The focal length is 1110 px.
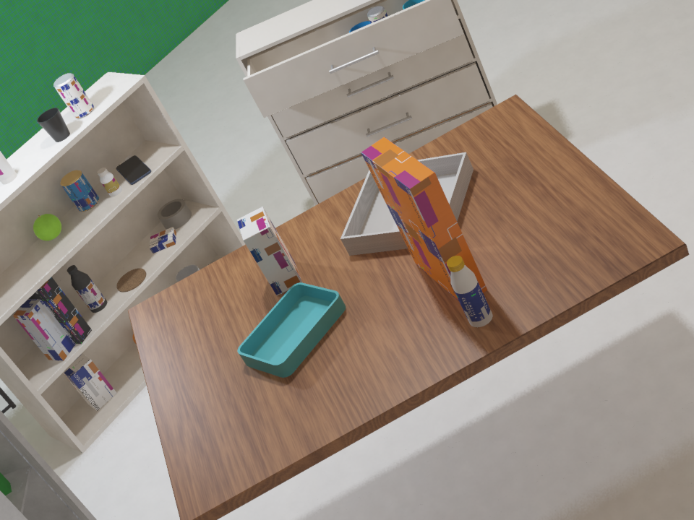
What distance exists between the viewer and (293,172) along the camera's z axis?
163.05 inches

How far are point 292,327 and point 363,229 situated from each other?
302 millimetres

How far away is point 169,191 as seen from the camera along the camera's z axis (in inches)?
145.94

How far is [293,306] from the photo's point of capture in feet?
7.707

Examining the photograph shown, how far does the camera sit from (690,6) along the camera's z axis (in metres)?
3.902

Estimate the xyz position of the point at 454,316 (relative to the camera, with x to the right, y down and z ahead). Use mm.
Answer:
(205, 109, 2126)

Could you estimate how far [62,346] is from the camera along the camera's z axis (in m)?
3.309

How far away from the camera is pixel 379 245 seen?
2.362 meters

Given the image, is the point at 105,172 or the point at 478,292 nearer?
the point at 478,292

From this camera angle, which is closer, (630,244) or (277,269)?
(630,244)

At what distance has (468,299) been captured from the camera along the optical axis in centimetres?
203.3

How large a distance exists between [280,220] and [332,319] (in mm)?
1714

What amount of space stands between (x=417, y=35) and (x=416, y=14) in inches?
2.48

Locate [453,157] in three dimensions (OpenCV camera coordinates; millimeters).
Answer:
(235, -226, 2450)

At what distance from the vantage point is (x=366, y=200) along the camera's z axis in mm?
2501

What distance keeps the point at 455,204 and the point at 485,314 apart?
362 millimetres

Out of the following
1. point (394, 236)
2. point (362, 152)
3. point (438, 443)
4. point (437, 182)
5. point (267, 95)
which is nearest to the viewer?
point (437, 182)
